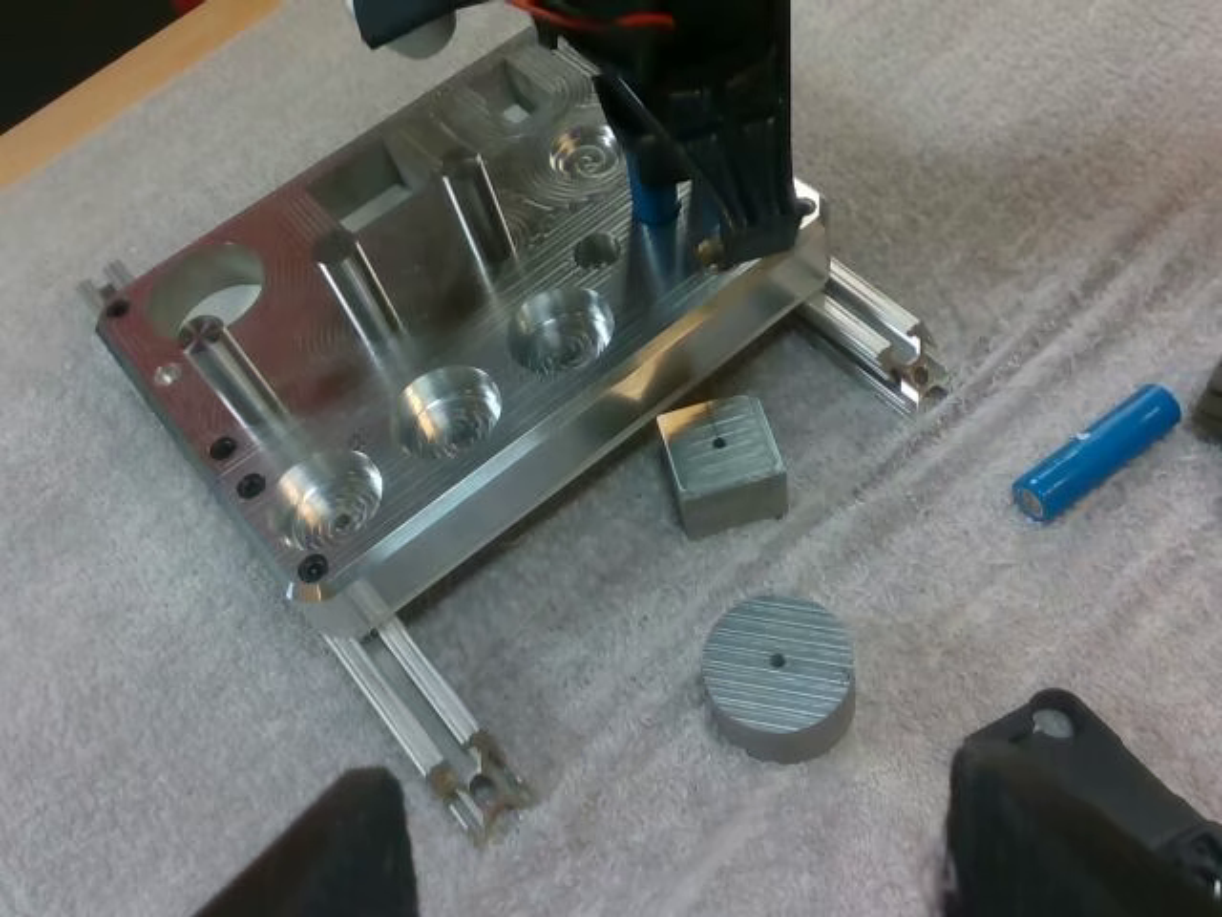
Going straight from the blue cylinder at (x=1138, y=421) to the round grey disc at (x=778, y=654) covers 16 centimetres.
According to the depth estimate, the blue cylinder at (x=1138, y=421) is 42 centimetres from the camera.
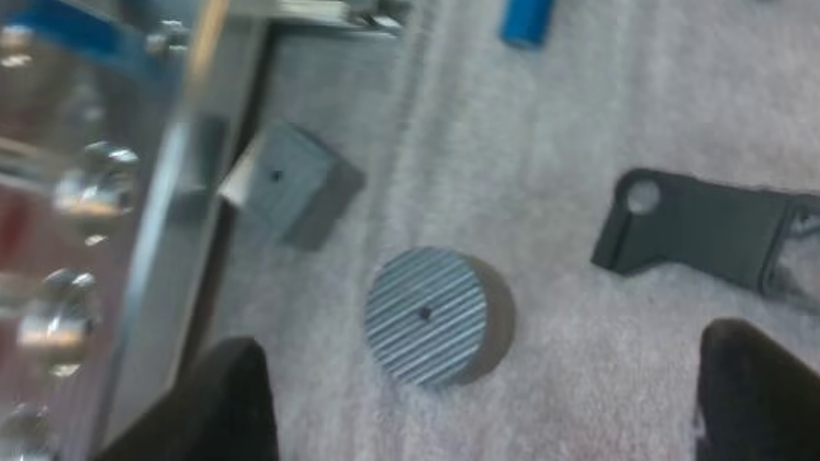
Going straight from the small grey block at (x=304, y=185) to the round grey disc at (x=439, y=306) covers 8 centimetres.
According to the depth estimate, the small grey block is 37 centimetres from the camera.
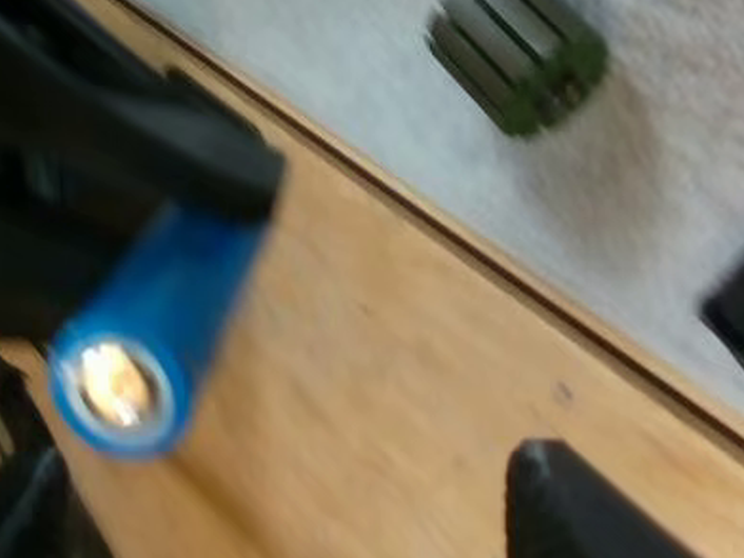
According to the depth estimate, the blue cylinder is 15 centimetres from the camera.
